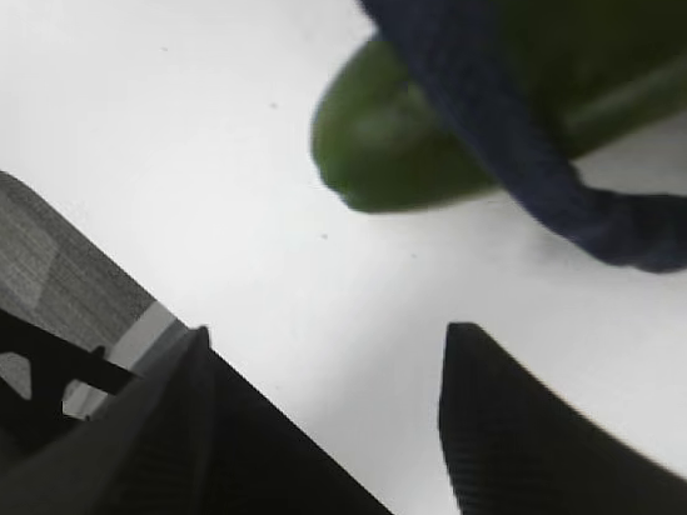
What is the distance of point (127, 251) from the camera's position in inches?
9.14

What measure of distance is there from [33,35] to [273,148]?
0.330ft

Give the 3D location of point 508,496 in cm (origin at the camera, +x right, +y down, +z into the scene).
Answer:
(2.3, 3.3, 8.6)

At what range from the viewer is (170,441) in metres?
0.092

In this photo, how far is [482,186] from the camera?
129mm

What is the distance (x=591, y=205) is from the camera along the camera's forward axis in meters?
0.117

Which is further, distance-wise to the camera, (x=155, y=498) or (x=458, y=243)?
(x=458, y=243)

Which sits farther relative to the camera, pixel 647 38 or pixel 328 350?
pixel 328 350

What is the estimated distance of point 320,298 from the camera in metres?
0.204

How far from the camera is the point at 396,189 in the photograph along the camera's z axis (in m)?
0.133

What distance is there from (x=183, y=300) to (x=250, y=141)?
0.072 m

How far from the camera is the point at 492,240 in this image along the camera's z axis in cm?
17.1

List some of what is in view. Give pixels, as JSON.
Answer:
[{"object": "dark green cucumber", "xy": [391, 149]}, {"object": "navy strap", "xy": [516, 149]}]

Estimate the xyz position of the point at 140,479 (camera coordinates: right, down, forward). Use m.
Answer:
(-0.026, 0.028, 0.078)

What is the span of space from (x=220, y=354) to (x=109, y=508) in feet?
0.560

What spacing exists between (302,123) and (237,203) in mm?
39

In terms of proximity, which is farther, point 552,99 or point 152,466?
point 552,99

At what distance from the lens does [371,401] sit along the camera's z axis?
21.0 centimetres
